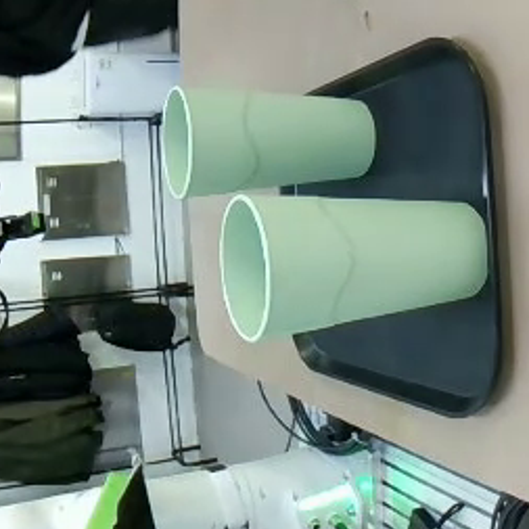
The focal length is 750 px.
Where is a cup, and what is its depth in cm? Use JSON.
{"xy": [308, 262], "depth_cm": 41.6}
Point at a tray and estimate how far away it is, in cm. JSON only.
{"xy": [433, 356], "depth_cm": 55.6}
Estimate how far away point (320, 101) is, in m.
0.588
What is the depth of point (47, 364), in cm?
370.4
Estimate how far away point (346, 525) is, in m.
0.961
